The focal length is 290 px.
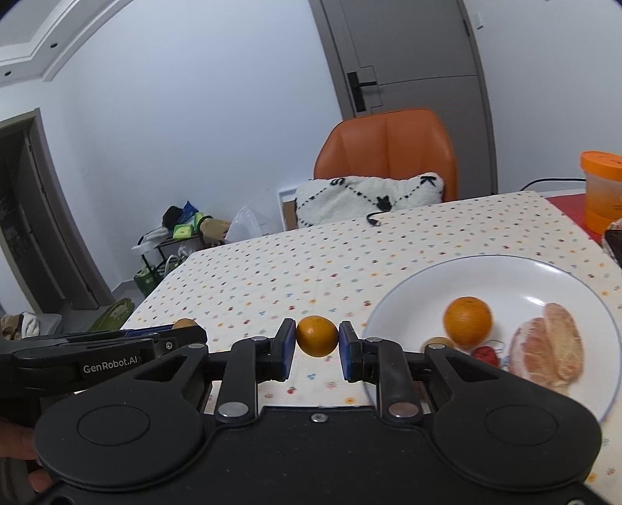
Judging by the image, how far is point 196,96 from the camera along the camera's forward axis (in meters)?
1.518

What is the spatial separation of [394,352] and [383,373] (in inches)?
0.56

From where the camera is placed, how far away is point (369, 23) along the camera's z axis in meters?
1.209

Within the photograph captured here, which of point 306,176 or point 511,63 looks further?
point 306,176

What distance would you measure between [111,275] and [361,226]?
2.765 metres

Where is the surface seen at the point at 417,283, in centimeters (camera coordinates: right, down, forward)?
(9.0, 2.4, 25.5)

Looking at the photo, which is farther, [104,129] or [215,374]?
[104,129]

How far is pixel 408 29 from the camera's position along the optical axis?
1.197 m

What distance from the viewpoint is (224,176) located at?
1.771m

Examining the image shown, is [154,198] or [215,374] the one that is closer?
[215,374]

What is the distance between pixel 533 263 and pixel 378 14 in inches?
65.63

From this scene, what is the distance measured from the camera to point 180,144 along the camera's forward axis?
1682mm

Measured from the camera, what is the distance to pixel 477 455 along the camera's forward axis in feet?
0.124

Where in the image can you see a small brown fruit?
(439,340)

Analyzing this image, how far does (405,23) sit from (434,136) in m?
1.055

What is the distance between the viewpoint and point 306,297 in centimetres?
34.5

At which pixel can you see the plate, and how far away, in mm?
(505, 276), 234 mm

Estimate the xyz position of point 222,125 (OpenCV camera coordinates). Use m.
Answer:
(-0.604, -0.821, 1.608)

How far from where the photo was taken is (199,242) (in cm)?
184.3
